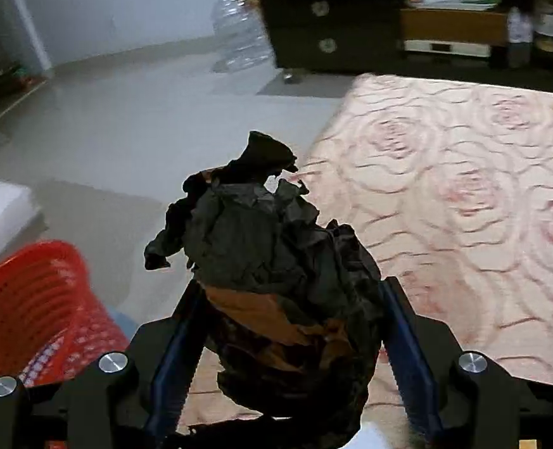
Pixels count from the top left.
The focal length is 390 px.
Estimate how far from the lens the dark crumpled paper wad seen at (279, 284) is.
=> approx. 88 mm
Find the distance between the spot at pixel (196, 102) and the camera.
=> approx. 1597 mm
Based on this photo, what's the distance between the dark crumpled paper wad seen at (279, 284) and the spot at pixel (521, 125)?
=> approx. 410 mm
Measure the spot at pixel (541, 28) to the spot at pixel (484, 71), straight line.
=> approx. 287 mm
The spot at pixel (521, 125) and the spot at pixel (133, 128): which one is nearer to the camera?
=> the spot at pixel (521, 125)
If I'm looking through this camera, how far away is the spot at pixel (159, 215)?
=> approx. 1093 mm
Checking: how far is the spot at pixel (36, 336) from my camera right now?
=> approx. 354 mm
